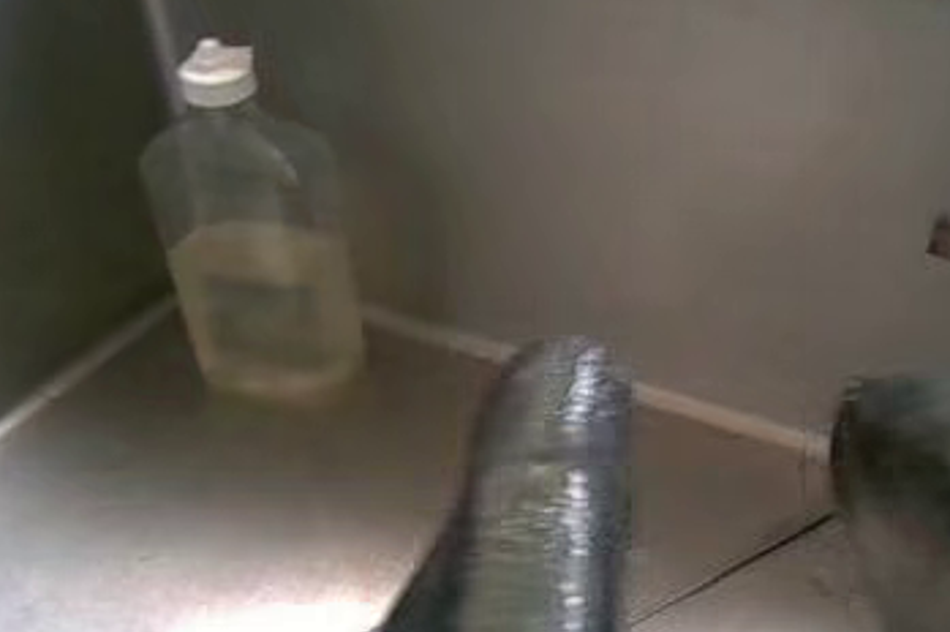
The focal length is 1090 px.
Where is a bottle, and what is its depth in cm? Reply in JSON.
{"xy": [240, 183], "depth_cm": 46.2}
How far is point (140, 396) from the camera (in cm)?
52.8
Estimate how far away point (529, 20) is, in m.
0.442
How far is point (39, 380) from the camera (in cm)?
51.3
